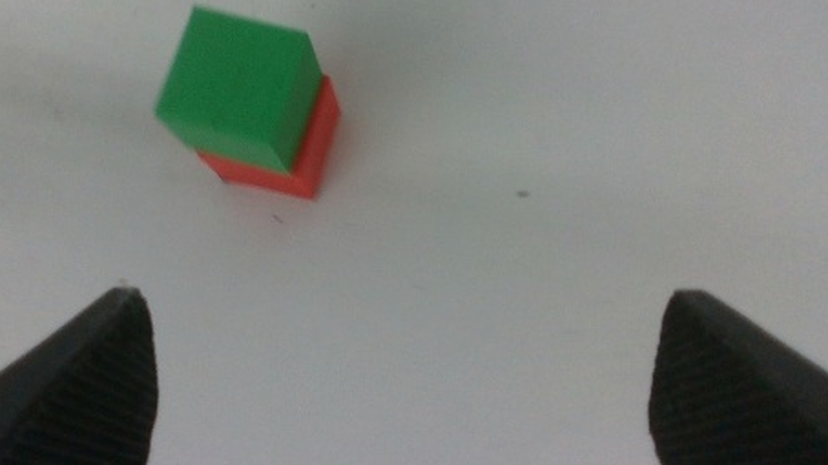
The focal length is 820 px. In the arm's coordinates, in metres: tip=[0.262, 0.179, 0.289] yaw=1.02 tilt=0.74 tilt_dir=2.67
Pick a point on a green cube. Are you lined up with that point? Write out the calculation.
Green cube: pixel (239, 90)
Spot straight below the gripper: (412, 441)
Offset right in the picture ≈ -0.064 m
Offset up in the picture ≈ 0.126 m
Picture right, in the arm's axes = (cos(yaw), sin(yaw)) = (cos(1.02), sin(1.02)) = (0.523, 0.852)
Picture up, in the arm's axes = (-sin(yaw), cos(yaw)) = (-0.852, 0.523)
Move = offset right * picture right + offset up * picture up = -0.064 * (0.523, 0.852) + 0.126 * (-0.852, 0.523) = (-0.141, 0.011) m
New position = tip + move = (0.262, 0.179) + (-0.141, 0.011) = (0.121, 0.190) m
Length of the move = sqrt((-0.141)^2 + 0.011^2) = 0.141 m
Lined up (within 0.02 m)? 0.141 >= 0.02, so no
